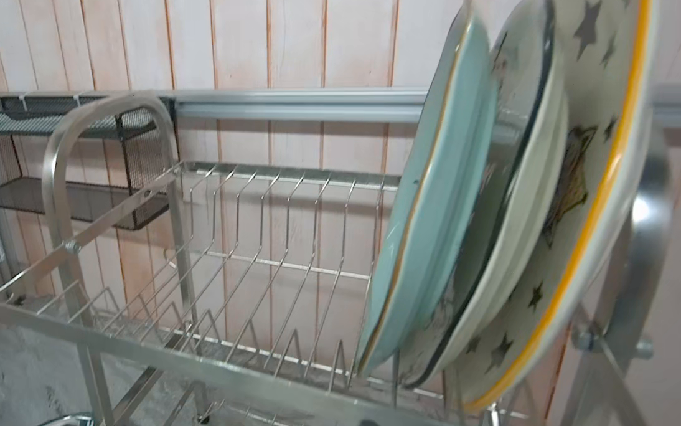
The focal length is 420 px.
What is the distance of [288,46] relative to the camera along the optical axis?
50.8cm

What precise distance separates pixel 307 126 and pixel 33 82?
1.508 ft

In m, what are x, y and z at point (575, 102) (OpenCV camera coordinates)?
(0.090, -0.042, 0.203)

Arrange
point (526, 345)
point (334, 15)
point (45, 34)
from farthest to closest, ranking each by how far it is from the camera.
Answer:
point (45, 34)
point (334, 15)
point (526, 345)

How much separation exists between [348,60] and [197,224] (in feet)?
1.041

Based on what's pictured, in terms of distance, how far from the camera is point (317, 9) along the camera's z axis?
0.489 m

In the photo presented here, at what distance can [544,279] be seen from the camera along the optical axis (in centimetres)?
18.3

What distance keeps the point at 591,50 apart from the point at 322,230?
413 millimetres

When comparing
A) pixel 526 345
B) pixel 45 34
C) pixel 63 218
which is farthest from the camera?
pixel 45 34

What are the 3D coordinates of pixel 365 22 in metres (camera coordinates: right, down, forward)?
(0.022, -0.198, 0.488)

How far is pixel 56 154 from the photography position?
0.249m

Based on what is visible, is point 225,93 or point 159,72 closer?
point 225,93

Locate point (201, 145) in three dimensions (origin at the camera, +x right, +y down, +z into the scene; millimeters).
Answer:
(-201, -92, 572)

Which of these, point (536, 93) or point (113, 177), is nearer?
point (536, 93)

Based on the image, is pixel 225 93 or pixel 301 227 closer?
pixel 225 93

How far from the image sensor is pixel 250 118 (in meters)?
0.506

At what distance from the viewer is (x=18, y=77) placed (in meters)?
0.572

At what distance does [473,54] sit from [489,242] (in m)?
0.073

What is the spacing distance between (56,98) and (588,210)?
632mm

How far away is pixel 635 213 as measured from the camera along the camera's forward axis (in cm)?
19.9

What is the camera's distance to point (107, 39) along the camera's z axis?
53.2 centimetres

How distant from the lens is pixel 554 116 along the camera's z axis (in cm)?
18.6

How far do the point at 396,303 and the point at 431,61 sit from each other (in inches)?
13.95
